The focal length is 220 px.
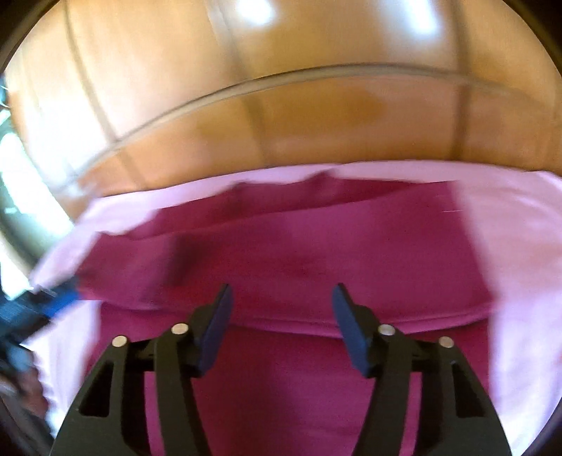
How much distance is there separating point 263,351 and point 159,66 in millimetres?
473

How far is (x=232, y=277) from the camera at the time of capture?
0.177 m

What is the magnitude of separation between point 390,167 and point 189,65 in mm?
391

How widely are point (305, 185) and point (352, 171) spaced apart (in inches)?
3.69

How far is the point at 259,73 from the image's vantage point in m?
0.280

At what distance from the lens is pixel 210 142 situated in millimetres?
391

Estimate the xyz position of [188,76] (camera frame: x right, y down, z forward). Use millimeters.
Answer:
(-166, -281, 290)

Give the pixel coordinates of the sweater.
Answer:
(299, 253)

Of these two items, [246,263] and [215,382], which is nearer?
[215,382]

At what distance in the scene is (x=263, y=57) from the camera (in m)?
0.258

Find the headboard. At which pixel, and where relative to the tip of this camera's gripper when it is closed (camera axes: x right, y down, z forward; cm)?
[281, 122], offset (0.0, -22.5, 21.0)

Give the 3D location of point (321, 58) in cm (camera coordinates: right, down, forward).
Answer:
(6.2, -26.4, 24.5)

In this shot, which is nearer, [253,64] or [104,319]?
[104,319]

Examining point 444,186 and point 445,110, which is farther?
point 445,110

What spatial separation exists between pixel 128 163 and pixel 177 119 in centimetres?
22.6

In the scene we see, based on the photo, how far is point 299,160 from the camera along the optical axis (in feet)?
1.267

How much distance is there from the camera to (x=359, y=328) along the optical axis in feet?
0.248

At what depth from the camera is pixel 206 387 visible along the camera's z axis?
12.0 cm

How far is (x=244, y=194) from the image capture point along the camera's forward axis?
28.7cm
